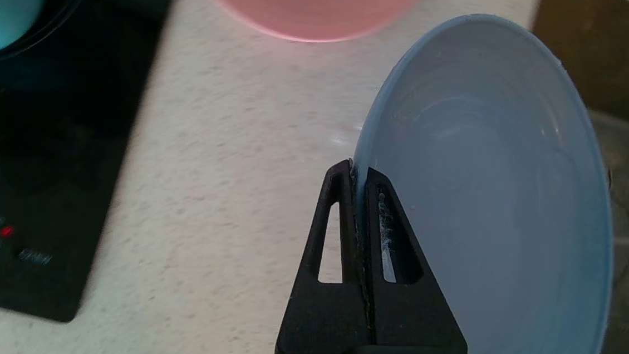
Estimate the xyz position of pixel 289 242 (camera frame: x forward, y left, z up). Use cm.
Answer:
(28.4, 2.0, -5.2)

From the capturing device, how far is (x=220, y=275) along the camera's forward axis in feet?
0.92

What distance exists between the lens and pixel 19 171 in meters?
0.27

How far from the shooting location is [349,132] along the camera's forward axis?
0.29 m

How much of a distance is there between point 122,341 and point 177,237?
3.49 inches

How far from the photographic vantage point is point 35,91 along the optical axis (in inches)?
10.93

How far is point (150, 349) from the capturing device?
10.72 inches

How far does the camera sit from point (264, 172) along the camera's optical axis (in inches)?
11.28

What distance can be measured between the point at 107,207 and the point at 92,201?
0.038 feet

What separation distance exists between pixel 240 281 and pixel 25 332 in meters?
0.16

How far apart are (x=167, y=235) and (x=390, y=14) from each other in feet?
0.82

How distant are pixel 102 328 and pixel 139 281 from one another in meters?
0.04

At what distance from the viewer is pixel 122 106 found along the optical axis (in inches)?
11.16

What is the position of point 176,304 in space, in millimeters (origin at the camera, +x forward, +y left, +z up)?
(276, 106, -99)

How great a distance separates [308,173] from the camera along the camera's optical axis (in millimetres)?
287

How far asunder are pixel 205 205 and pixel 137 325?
10.5 centimetres

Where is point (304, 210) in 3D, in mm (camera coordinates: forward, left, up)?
(285, 8, -27)

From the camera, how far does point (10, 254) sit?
0.27 m
